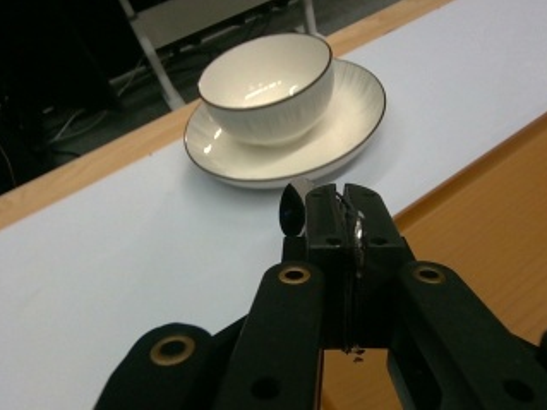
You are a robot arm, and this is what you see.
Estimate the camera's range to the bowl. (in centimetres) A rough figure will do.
The bowl sits 35 cm from the camera.
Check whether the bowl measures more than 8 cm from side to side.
yes
